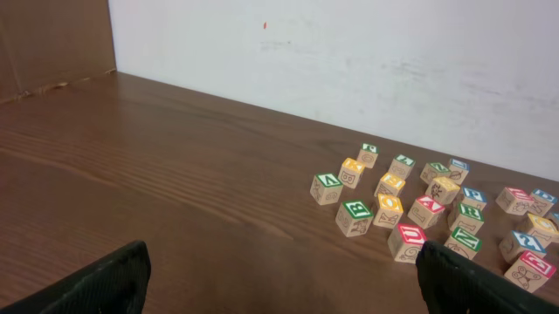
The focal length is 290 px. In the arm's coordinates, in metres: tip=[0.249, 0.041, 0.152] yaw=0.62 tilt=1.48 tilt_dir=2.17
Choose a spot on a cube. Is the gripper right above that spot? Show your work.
Cube: pixel (406, 239)
Going straight down, the gripper lands: below the image
Error right in the image ~ 0.164 m
Error up in the image ~ 0.153 m
Image right, in the arm's axes = (cos(yaw), sin(yaw)) = (cos(0.62), sin(0.62)) = (0.814, 0.581)
Image up, in the arm's axes = (-sin(yaw), cos(yaw)) = (-0.581, 0.814)
Move = error right * image right + error up * image up = 0.164 * (0.814, 0.581) + 0.153 * (-0.581, 0.814) = (0.045, 0.220) m
Target = tip + move = (0.249, 0.041) + (0.045, 0.220) = (0.294, 0.261) m
Distance to move = sqrt(0.045**2 + 0.220**2) = 0.225 m
Lined up (within 0.02 m)? 0.225 >= 0.02, so no
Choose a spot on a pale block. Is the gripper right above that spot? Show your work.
Pale block: pixel (425, 210)
Going straight down, the gripper lands: below the image
Error right in the image ~ 0.216 m
Error up in the image ~ 0.215 m
Image right, in the arm's axes = (cos(yaw), sin(yaw)) = (cos(0.62), sin(0.62)) = (0.814, 0.581)
Image up, in the arm's axes = (-sin(yaw), cos(yaw)) = (-0.581, 0.814)
Move = error right * image right + error up * image up = 0.216 * (0.814, 0.581) + 0.215 * (-0.581, 0.814) = (0.051, 0.301) m
Target = tip + move = (0.249, 0.041) + (0.051, 0.301) = (0.300, 0.342) m
Distance to move = sqrt(0.051**2 + 0.301**2) = 0.305 m
Lined up (within 0.02 m)? 0.305 >= 0.02, so no
